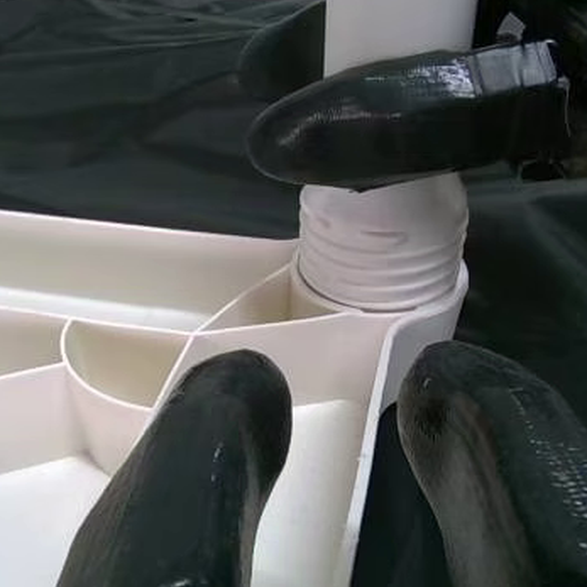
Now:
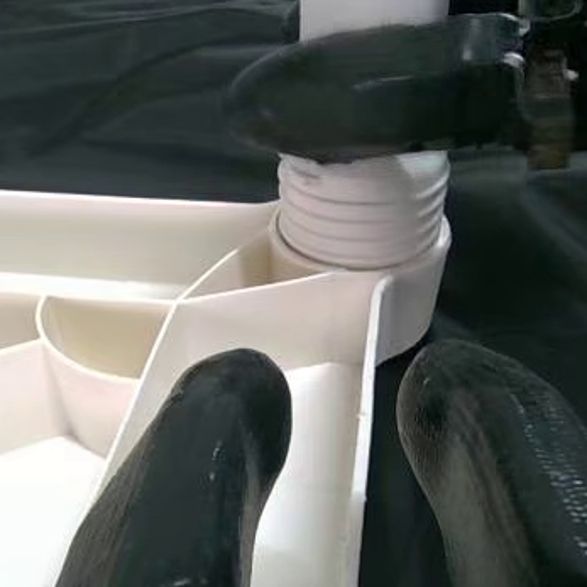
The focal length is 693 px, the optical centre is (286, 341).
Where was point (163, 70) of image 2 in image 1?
[195, 90]
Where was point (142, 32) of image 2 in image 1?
[176, 56]
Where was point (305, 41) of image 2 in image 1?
[331, 72]
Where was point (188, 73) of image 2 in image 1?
[218, 94]
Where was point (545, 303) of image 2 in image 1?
[544, 310]
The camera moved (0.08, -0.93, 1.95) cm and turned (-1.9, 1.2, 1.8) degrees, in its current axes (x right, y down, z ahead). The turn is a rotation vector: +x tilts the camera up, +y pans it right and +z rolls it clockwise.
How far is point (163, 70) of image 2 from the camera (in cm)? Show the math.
In image 1: (195, 90)
Lens distortion: small
With the camera's turn undone = (195, 90) rotated by (1.9, -1.2, -1.8) degrees = (171, 66)
Parallax in x = 171 - 163 = 8 px, too small to triangulate
Depth ≈ 37.4 cm
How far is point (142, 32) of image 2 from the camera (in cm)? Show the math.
In image 1: (176, 56)
Lens distortion: small
With the camera's turn undone = (176, 56) rotated by (1.9, -1.2, -1.8) degrees = (150, 32)
Parallax in x = 150 - 142 = 8 px, too small to triangulate
Depth ≈ 42.0 cm
